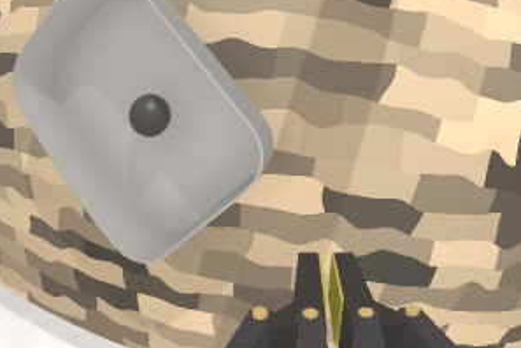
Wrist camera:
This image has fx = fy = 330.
Q: From the wrist cam's point of view, where is the bin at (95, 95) relative to the gripper's aim, horizontally and vertically?
1: left: 9.4 inches, then down: 3.4 inches
2: right: 9.4 inches, then down: 3.4 inches
3: left: 9.4 inches, then up: 3.4 inches
4: right: 9.4 inches, then up: 3.4 inches
A: 3
Q: I need the distance between the fingertips and the ball.
1: 23.2 inches
2: 14.2 inches
3: 5.3 inches
4: 8.7 inches
A: 4
Q: how far away is the point at (314, 199) from the camera in this shot
1: 8.7 inches
2: 13.0 inches
A: 2
Q: How far does the hand have to reach forward to get level with the bin?
1: 16.9 inches
2: 7.7 inches
A: 2
Q: How far is the point at (299, 153) from my fingertips?
1: 7.6 inches
2: 3.5 inches
3: 16.2 inches
A: 1
